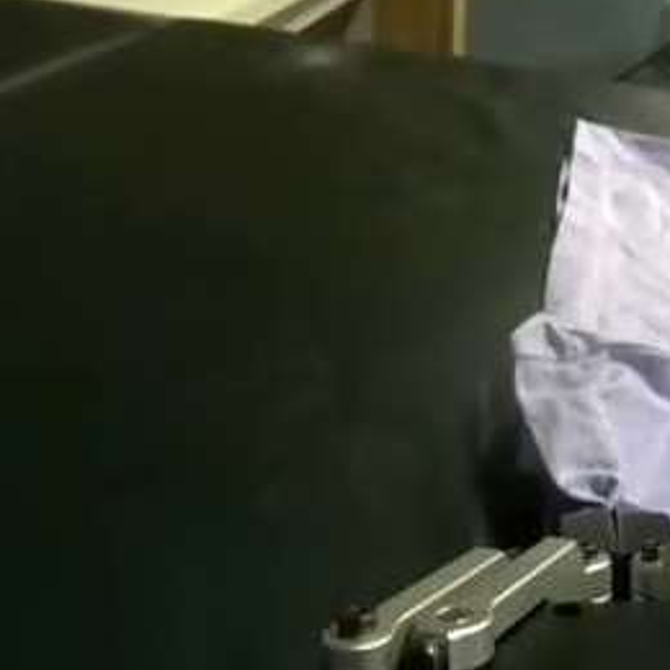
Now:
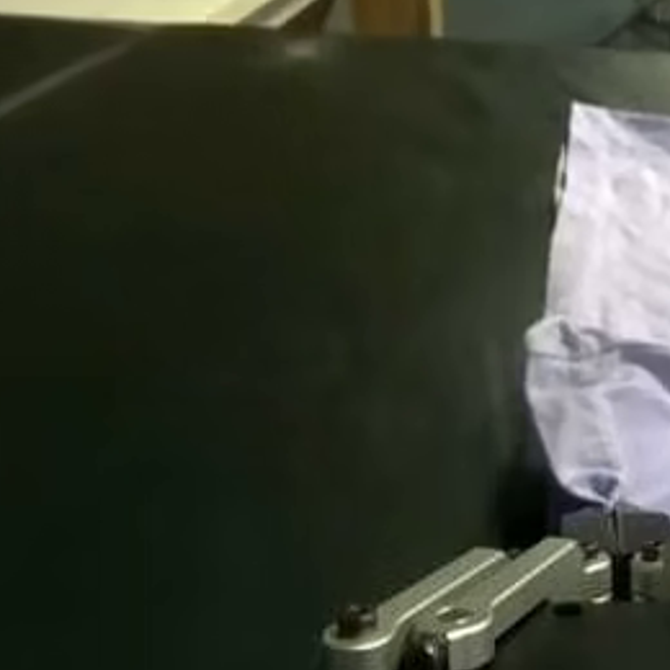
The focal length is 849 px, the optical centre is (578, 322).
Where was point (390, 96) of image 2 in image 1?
[403, 112]
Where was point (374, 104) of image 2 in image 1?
[386, 118]
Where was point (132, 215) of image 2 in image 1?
[118, 212]
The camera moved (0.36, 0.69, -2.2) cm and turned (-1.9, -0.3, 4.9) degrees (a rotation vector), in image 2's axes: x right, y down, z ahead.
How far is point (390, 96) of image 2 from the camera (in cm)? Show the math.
Same point in image 1: (403, 112)
Lens distortion: small
With the camera's turn undone = (403, 112) rotated by (1.9, 0.3, -4.9) degrees = (388, 98)
Parallax in x = 388 − 390 = -2 px, too small to triangulate
Depth by eye ≈ 52.3 cm
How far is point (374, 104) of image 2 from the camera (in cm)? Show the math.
Same point in image 1: (386, 118)
Lens distortion: small
With the camera's turn undone = (386, 118) rotated by (1.9, 0.3, -4.9) degrees = (371, 105)
Parallax in x = 371 − 374 = -3 px, too small to triangulate
Depth by eye ≈ 51.3 cm
